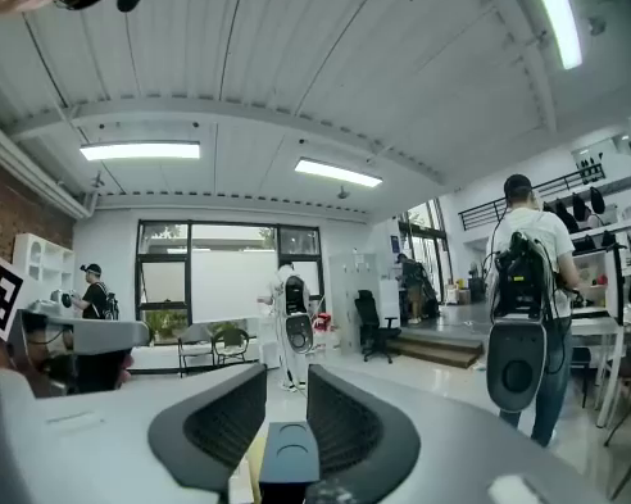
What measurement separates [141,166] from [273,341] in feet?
9.940

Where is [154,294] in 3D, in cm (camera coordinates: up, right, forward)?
(-67.4, -267.3, 250.5)

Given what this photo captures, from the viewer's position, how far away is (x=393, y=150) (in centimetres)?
234.2

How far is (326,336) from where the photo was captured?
3.015m

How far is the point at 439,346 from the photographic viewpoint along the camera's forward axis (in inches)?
102.50

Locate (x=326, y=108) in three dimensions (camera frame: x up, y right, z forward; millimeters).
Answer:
(1377, 139, 1656)

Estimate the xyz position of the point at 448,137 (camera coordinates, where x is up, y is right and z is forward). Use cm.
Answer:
(142.2, 167.2, 204.5)

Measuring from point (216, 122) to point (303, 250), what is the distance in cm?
279.8

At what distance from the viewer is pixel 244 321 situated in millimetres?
3074

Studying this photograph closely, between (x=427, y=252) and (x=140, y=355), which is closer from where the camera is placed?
(x=140, y=355)

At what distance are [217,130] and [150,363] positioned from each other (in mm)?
3277

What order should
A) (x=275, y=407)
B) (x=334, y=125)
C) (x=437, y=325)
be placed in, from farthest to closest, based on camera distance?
(x=437, y=325) > (x=334, y=125) > (x=275, y=407)

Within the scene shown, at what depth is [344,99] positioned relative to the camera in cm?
156.6

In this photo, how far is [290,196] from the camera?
11.205 ft

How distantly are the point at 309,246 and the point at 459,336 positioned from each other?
3106mm

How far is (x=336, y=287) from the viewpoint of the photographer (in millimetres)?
3511

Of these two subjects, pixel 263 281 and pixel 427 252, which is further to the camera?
pixel 427 252

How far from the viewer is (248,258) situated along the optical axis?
3.369 m

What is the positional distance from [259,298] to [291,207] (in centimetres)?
182.6

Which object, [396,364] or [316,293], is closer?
[396,364]

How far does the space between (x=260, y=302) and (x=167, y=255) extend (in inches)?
72.66

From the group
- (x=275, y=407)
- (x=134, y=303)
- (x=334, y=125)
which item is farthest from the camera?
(x=134, y=303)

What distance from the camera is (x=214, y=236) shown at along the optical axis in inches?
124.38
